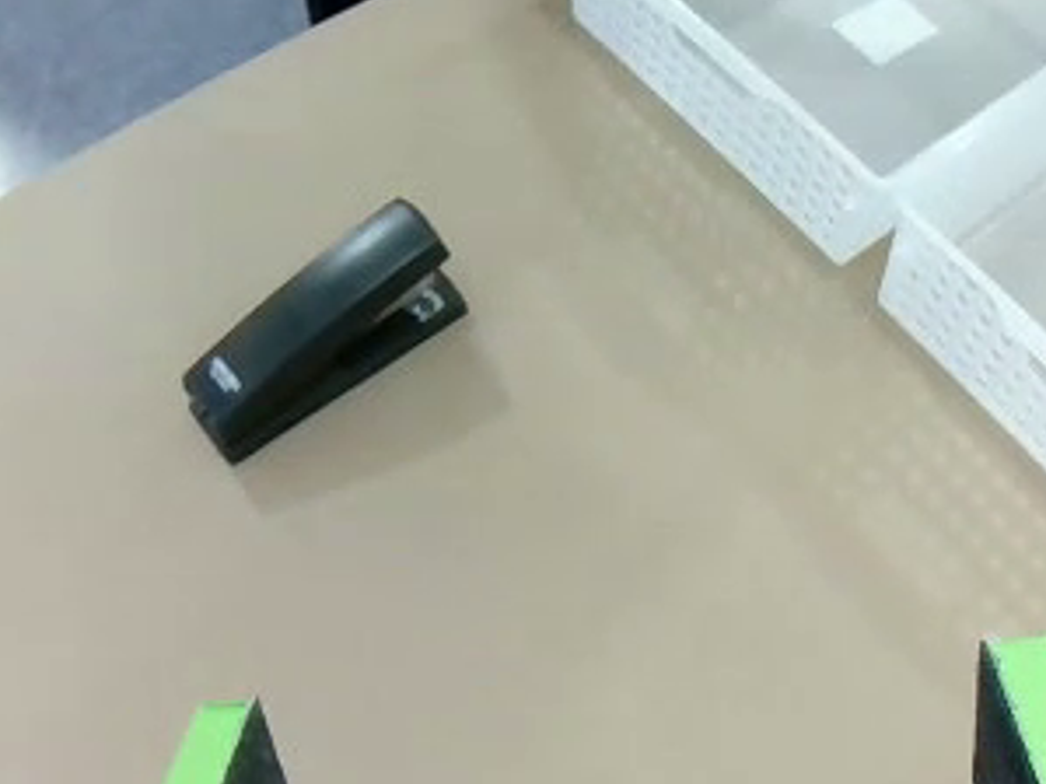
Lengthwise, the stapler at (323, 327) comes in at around 11.5 cm.
